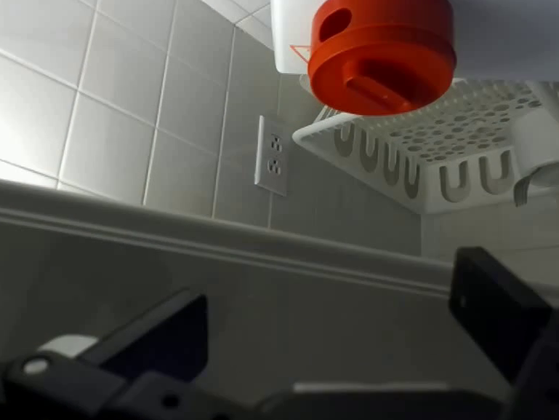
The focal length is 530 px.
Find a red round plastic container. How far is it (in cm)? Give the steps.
Pixel: (381, 46)
Edges: (309, 48), (453, 48)
Size in the image = 453 - 309 = 144 px
Physical size: about 11.2 cm
Distance = focal length * physical size / size in the image = 530 * 11.2 / 144 = 41.2 cm
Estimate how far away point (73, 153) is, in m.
0.592
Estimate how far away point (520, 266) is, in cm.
93.3
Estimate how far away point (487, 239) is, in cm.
98.1
